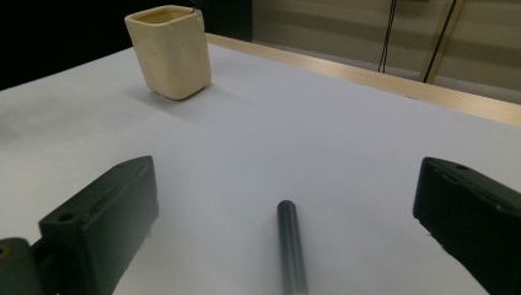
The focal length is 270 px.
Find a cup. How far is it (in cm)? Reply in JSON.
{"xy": [165, 27], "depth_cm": 31.9}
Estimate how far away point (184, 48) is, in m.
0.349
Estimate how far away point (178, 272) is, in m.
0.196
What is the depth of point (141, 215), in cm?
8.0
